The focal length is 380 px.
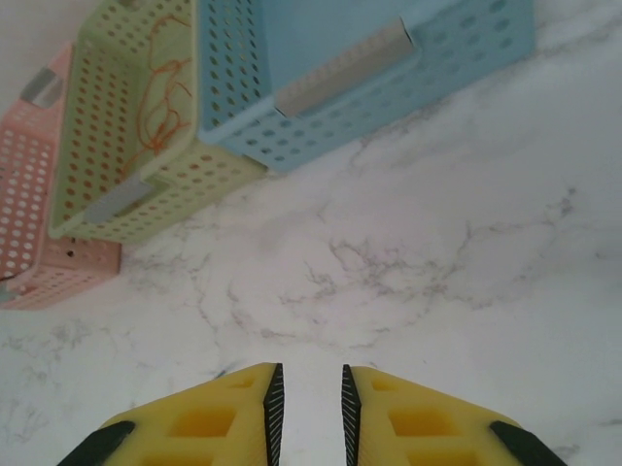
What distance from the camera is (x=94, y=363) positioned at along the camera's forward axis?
399 millimetres

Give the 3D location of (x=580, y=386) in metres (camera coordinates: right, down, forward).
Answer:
(0.124, 0.069, 0.175)

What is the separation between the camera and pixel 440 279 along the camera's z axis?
22.3 cm

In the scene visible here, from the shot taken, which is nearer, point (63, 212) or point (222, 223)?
point (222, 223)

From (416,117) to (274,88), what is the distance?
14.5 cm

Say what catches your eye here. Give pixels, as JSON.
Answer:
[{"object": "red-orange cable", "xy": [165, 96]}]

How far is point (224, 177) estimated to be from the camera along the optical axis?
0.315 meters

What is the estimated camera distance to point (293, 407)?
25.5 cm

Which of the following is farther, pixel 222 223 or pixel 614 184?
pixel 222 223

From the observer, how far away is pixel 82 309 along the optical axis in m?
0.442

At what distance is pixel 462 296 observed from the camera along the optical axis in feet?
0.702

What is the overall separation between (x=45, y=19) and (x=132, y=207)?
0.335 metres

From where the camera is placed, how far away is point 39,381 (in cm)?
45.5

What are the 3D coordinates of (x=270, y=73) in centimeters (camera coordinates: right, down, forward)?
(-3.7, -15.1, 35.4)

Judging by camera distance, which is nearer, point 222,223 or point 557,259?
point 557,259

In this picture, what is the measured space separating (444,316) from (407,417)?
156mm

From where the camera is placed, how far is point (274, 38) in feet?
1.198

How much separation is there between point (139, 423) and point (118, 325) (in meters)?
0.376
